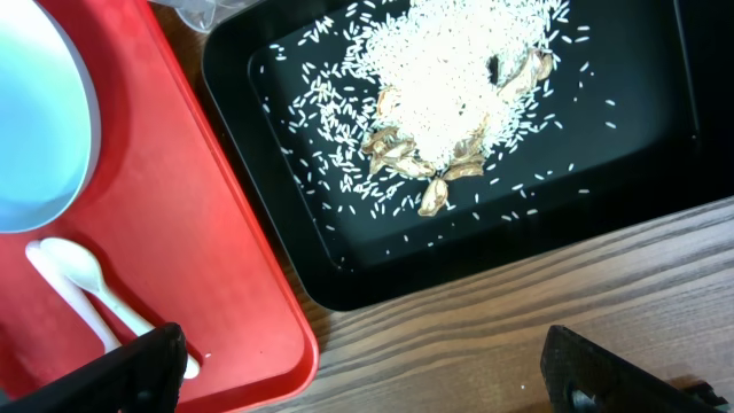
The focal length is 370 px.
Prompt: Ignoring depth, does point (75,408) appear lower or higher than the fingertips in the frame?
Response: lower

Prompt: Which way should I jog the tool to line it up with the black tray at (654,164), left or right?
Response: right

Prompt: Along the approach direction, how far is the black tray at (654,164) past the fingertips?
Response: 5.8 in

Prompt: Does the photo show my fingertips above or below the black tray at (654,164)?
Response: below

